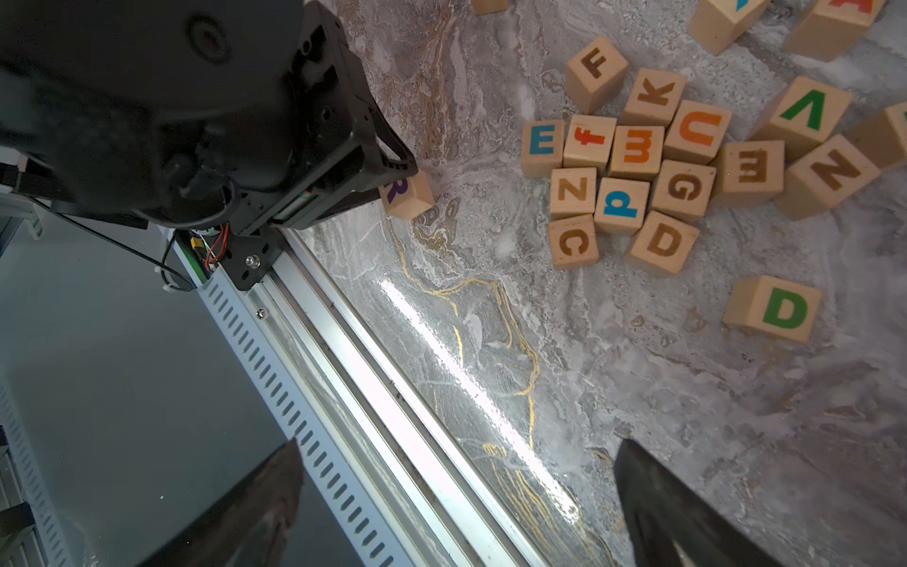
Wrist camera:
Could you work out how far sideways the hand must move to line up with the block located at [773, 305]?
Estimate: 7.2 inches right.

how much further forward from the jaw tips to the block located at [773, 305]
The block located at [773, 305] is 3.8 inches ahead.

